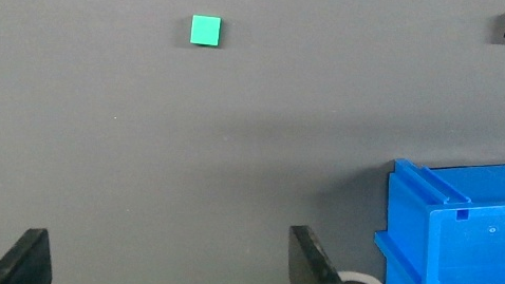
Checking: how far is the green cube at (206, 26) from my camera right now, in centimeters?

Roughly 52.4 cm

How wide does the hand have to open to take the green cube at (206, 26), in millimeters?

Roughly 35 mm

